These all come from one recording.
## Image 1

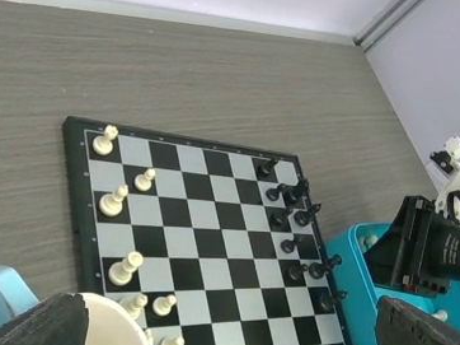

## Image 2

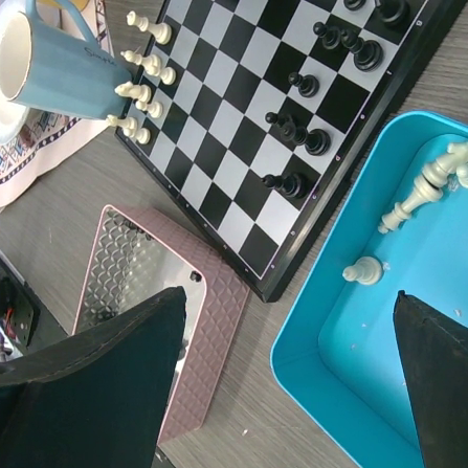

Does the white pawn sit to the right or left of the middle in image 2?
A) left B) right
B
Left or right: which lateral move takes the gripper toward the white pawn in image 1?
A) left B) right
A
